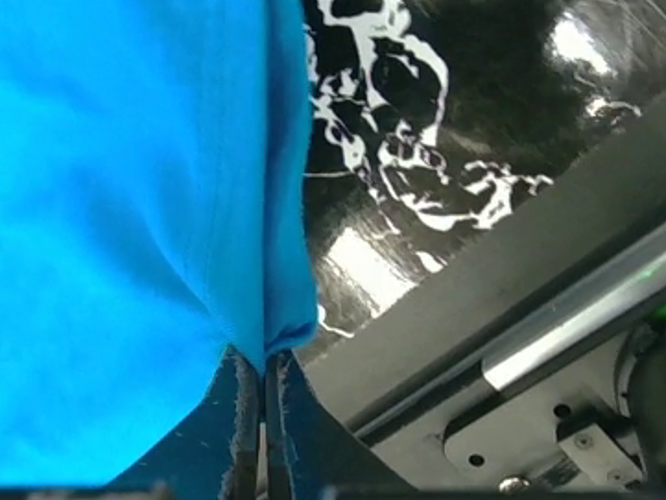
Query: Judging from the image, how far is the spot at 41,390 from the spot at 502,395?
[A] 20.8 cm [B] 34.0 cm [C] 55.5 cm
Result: A
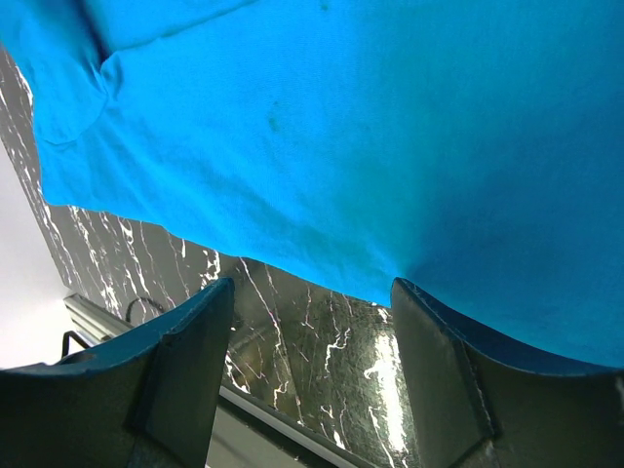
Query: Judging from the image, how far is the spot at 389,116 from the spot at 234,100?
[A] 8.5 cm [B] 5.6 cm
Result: A
